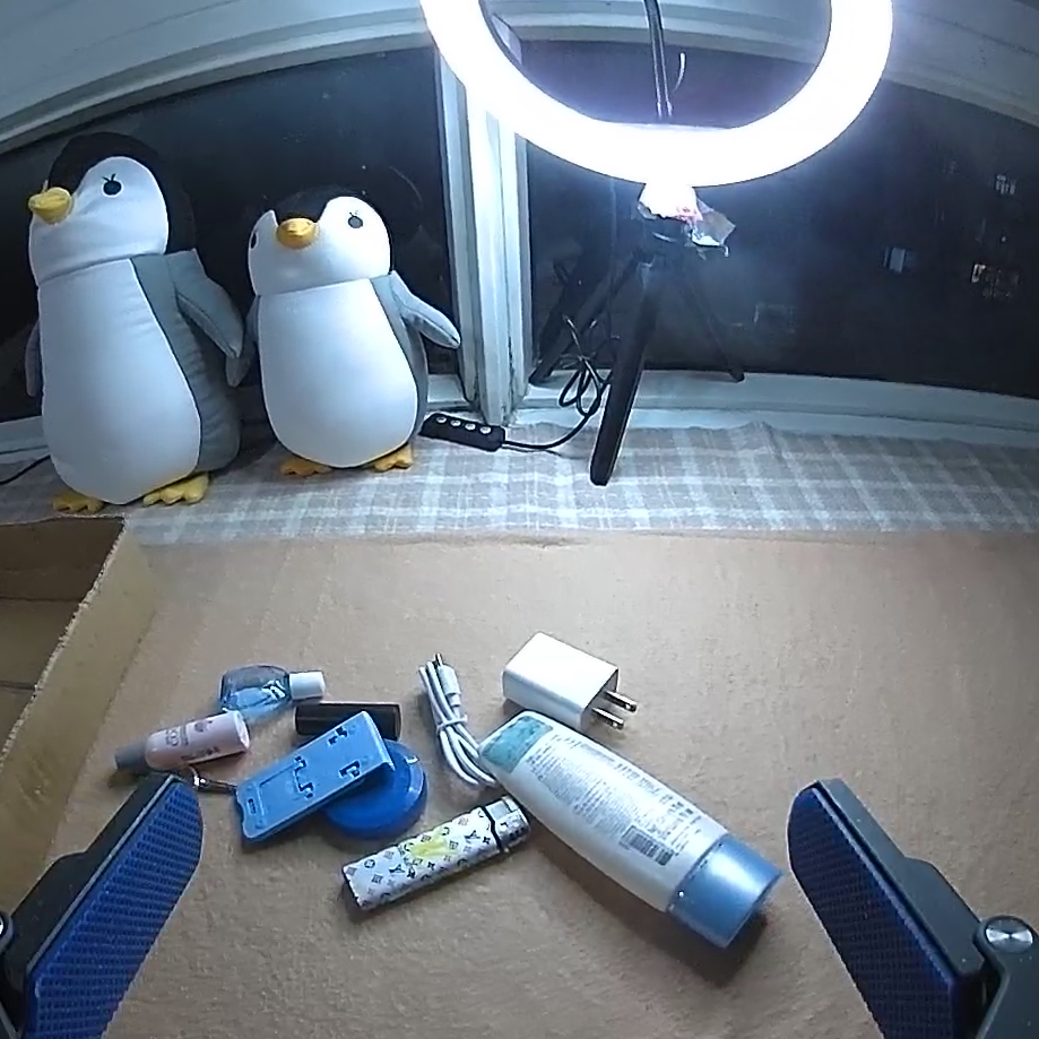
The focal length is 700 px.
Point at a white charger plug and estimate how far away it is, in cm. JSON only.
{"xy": [554, 680], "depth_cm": 33.5}
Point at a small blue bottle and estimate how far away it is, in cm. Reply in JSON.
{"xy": [259, 694], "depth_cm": 34.9}
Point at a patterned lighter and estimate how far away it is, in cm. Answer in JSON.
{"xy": [485, 832], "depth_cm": 28.8}
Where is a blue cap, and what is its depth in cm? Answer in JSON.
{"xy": [724, 889], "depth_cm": 24.2}
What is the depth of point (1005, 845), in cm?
25.9
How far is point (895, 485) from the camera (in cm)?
49.1
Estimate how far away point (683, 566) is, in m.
0.426
